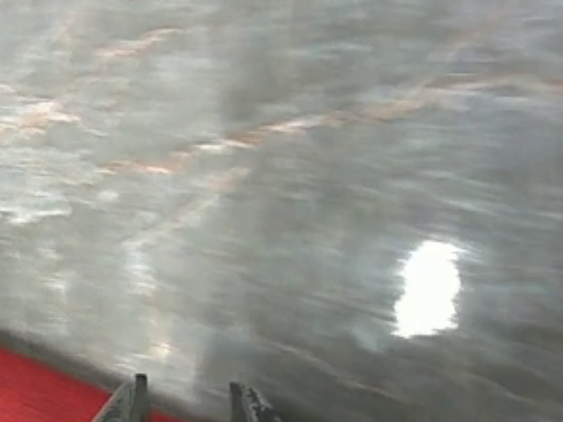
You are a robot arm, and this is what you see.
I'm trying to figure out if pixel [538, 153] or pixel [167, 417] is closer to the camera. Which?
Pixel [538, 153]
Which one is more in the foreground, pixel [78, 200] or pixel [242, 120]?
Pixel [242, 120]
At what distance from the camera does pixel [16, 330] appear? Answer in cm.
~18.7cm
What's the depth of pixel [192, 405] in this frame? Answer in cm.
~15.8cm
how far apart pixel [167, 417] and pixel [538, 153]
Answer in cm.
~9.2cm
